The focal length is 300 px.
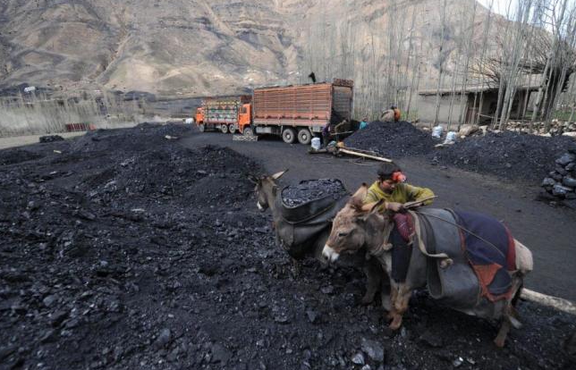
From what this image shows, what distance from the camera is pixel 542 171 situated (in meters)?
9.15

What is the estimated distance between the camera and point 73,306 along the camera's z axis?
2691mm

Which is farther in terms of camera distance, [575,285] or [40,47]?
[40,47]

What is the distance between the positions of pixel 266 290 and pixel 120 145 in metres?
14.6

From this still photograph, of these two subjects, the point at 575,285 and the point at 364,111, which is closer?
the point at 575,285

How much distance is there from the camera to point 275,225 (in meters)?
4.01

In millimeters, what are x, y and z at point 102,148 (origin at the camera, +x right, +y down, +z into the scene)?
(-9068, -1775, 14250)

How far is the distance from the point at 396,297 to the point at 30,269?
3.72 meters

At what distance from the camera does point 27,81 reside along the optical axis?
1678 inches

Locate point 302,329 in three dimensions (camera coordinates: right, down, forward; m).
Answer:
(0.15, 1.46, 3.03)

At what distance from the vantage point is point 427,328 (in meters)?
3.16

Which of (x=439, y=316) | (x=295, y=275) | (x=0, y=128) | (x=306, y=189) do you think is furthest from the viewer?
(x=0, y=128)

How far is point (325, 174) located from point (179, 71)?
5028cm

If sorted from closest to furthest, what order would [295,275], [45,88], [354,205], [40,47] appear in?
[354,205], [295,275], [45,88], [40,47]

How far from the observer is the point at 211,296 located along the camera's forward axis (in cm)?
336

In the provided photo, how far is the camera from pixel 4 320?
242 cm

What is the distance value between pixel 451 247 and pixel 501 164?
925 cm

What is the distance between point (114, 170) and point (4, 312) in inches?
301

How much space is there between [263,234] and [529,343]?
3.82 metres

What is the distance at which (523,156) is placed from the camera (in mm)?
9880

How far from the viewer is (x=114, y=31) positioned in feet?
197

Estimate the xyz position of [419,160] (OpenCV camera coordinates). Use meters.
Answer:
(5.29, -1.00, 12.05)

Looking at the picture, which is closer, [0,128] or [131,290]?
[131,290]
